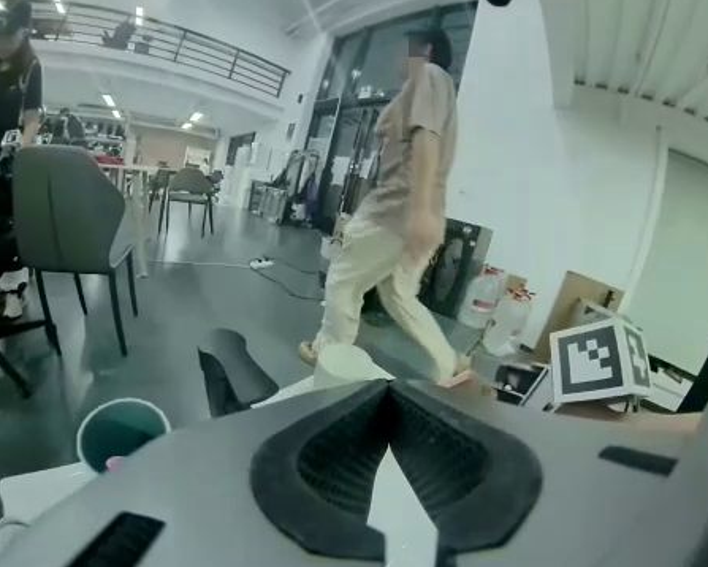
Input: How far does point (228, 184) sit from point (246, 106)? (in feet) Round it. Tell me briefly.
Output: Around 6 ft, point to point.
Input: Point (214, 94): less than 9 ft from camera?
Output: No
Input: distance from camera to point (285, 84)? (in feet) Round it. Tell me briefly.
Output: Maybe 15 ft.
Input: how far away is point (474, 122) from point (182, 415)
(in feet) Round it. Tell me briefly.
Output: Close to 11 ft.
